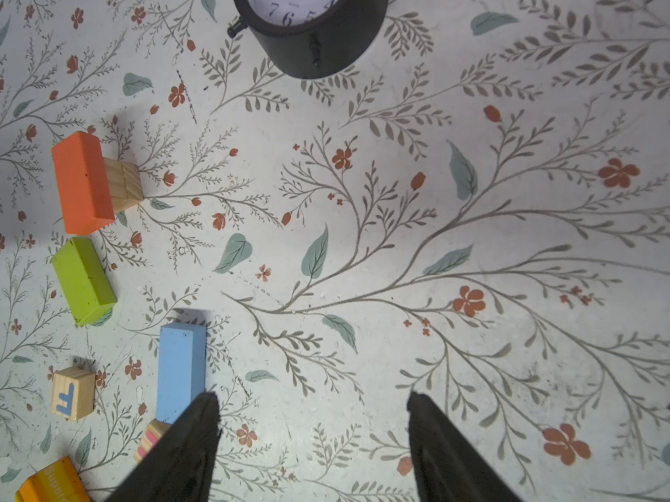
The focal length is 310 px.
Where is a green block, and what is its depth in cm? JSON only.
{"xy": [83, 279], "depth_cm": 24.1}
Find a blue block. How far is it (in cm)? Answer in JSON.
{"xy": [184, 338], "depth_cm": 20.8}
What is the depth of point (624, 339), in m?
0.146
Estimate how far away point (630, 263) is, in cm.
14.7
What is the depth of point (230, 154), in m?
0.221
